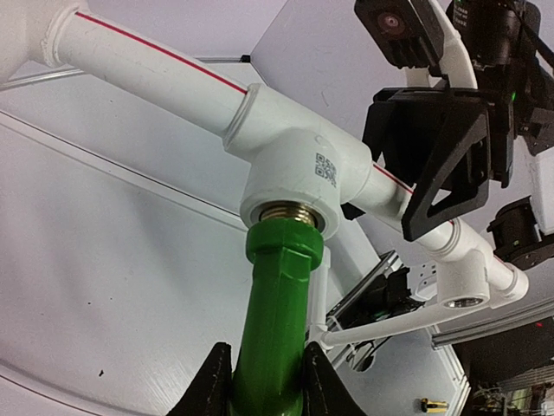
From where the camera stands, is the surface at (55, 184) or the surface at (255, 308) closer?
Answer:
The surface at (255, 308).
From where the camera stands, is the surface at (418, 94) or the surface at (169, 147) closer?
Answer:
The surface at (418, 94).
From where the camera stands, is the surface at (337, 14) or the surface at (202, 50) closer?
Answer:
The surface at (337, 14).
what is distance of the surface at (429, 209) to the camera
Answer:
13.7 cm.
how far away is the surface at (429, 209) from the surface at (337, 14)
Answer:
71.4 cm.
